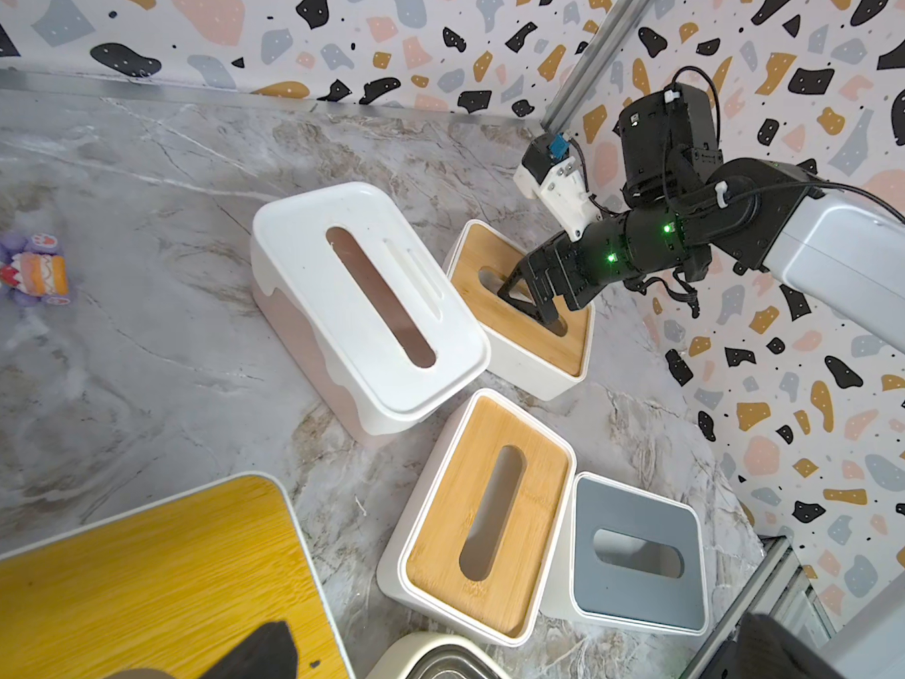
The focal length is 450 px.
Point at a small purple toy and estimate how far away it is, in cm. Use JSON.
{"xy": [15, 265], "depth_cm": 29.4}
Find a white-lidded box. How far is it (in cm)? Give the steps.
Pixel: (376, 326)
Edge pixels: (286, 198), (434, 408)
Size in the image = √((434 − 286)² + (408 − 198)²) = 257 px
True size ≈ 18.9 cm
Depth = focal length × true size / size in the image = 450 × 18.9 / 257 = 33.1 cm
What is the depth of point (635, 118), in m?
0.364
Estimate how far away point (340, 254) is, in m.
0.369
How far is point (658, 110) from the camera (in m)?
0.354
